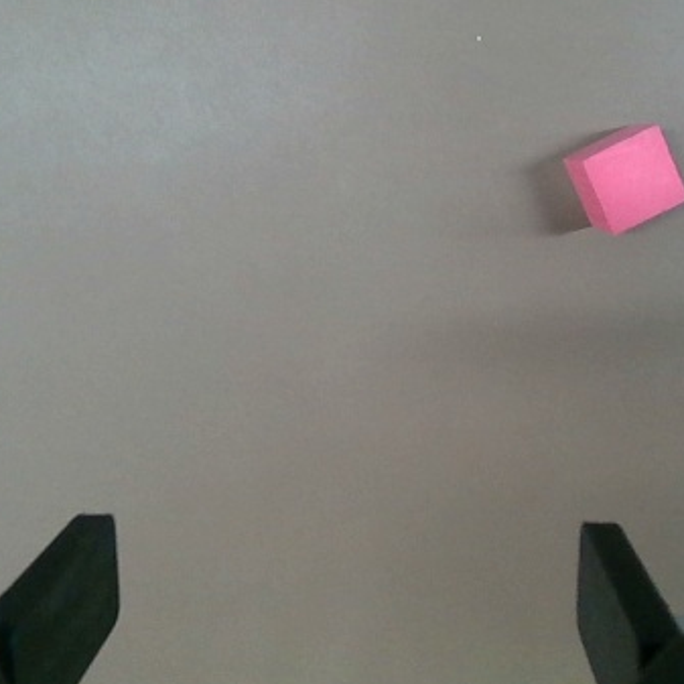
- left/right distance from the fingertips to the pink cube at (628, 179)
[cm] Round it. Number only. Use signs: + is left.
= -17
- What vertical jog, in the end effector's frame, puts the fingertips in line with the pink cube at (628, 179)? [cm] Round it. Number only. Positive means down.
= -9
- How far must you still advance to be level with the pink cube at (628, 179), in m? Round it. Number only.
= 0.40
